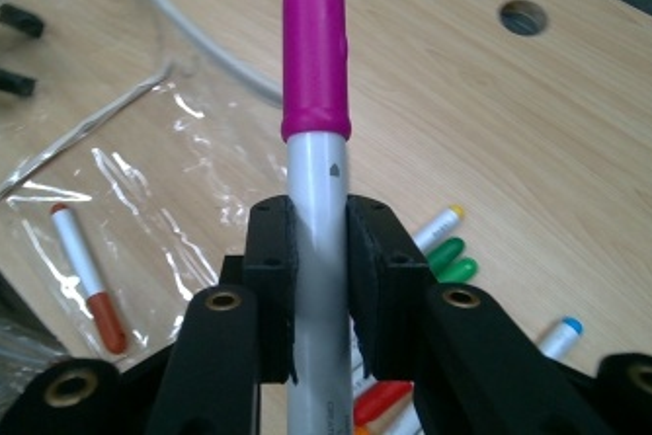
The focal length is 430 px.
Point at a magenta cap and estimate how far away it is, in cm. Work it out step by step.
Position in the image: (317, 55)
Opposite edges: (284, 54), (346, 54)
Size in the image = 346 - 284 = 62 px
Actual size: about 1.8 cm
Distance from the camera = focal length * actual size / size in the image = 430 * 1.8 / 62 = 12.5 cm
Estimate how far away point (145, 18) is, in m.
0.443
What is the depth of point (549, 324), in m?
0.318
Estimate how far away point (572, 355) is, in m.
0.309
